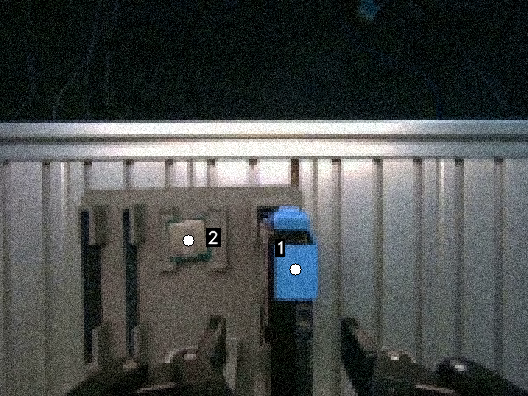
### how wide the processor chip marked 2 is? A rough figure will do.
Roughly 0.04m.

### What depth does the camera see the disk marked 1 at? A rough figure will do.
Roughly 0.15m.

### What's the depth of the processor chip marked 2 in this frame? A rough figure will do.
Roughly 0.29m.

